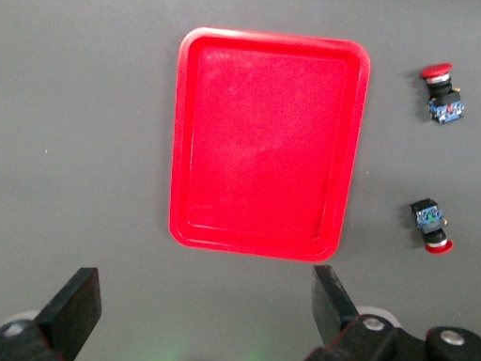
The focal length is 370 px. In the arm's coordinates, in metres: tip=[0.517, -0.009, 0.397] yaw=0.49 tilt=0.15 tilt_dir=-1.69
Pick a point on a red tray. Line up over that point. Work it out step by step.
Red tray: at (270, 103)
Where the gripper would land: (246, 137)
Offset right in the image ≈ 0.036 m
Offset up in the image ≈ 0.050 m
Image right, in the arm's axes = (cos(yaw), sin(yaw)) = (cos(0.49), sin(0.49)) = (0.882, 0.471)
Image up, in the arm's axes = (-sin(yaw), cos(yaw)) = (-0.471, 0.882)
Move = offset right · image right + offset up · image up = 0.036 · (0.882, 0.471) + 0.050 · (-0.471, 0.882) = (0.008, 0.061) m
Goal = tip + move = (0.517, -0.009) + (0.008, 0.061) = (0.525, 0.052) m
Length of the move = √(0.008² + 0.061²) = 0.062 m
Already lined up (within 0.02 m)? 0.062 ≥ 0.02, so no
